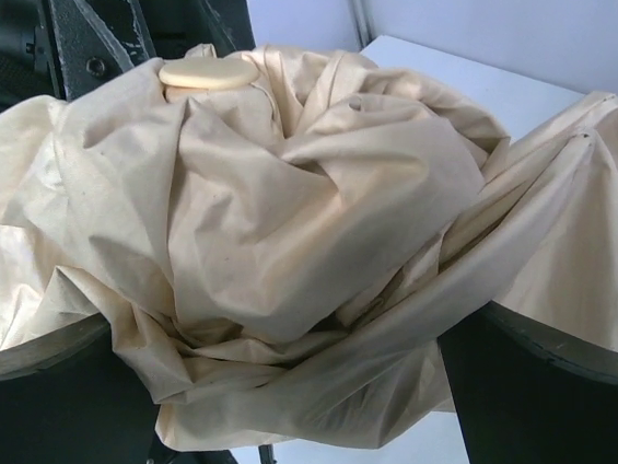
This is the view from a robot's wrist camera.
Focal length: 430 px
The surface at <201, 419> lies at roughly 11.8 centimetres from the camera.
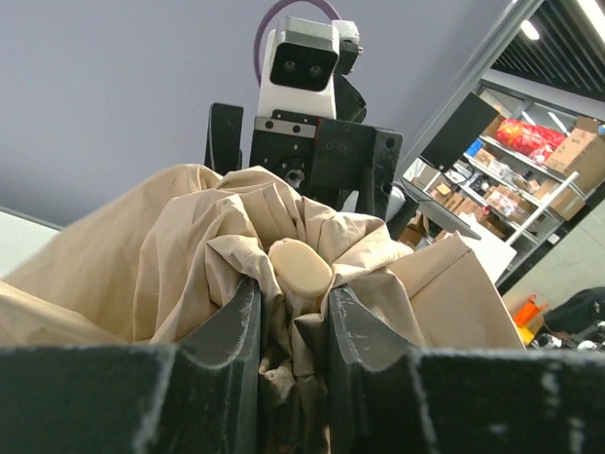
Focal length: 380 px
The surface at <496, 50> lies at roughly 78.6 centimetres from the camera.
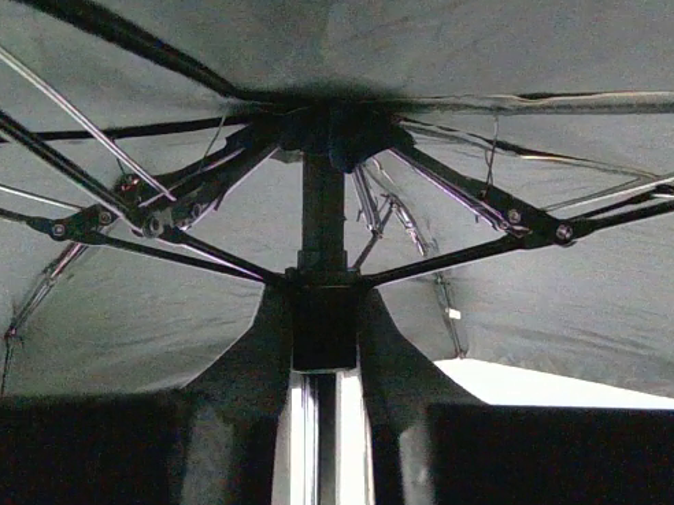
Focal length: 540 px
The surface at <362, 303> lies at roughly 13.0 centimetres from the camera.
